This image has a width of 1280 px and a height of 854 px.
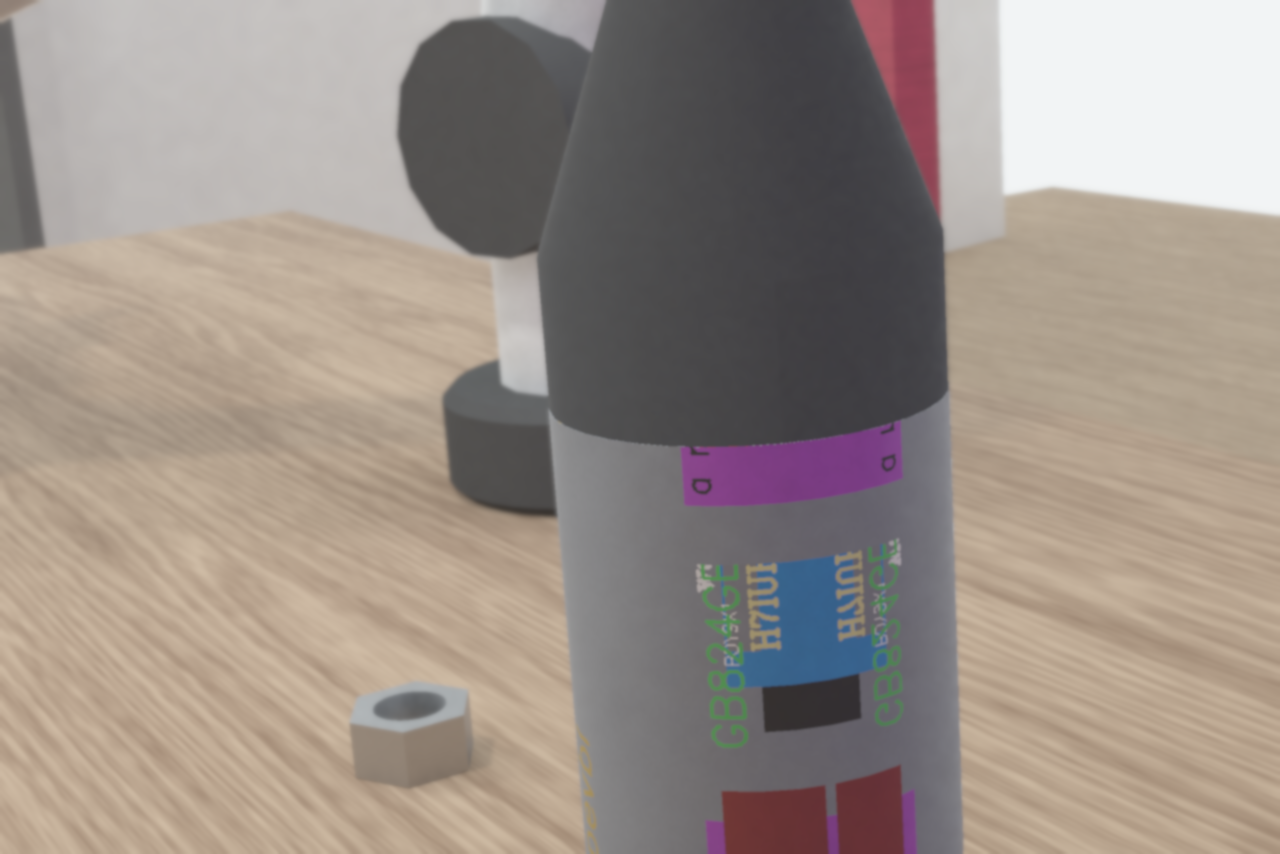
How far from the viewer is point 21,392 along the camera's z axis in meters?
0.853

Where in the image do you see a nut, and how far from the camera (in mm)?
[411, 734], 446 mm

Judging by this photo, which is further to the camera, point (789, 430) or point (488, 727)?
point (488, 727)

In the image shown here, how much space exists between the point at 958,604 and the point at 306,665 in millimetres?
172

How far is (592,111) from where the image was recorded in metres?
0.284

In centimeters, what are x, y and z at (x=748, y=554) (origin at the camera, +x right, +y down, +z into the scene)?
(1.5, 1.8, 28.0)

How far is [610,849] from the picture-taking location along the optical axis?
30.7 cm

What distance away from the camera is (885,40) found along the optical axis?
1.687 meters

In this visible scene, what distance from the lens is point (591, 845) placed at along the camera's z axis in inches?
12.37

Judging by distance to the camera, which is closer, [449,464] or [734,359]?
[734,359]

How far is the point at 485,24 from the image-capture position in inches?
23.68

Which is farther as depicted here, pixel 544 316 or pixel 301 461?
pixel 301 461

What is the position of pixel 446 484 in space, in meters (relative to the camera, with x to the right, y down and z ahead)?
(-0.065, 0.019, 0.677)

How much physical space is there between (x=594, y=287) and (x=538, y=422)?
0.345 meters

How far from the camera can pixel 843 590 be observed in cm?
28.3

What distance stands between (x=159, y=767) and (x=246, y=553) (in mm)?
156

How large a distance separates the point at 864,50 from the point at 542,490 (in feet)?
1.170

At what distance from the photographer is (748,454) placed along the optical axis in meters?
0.276
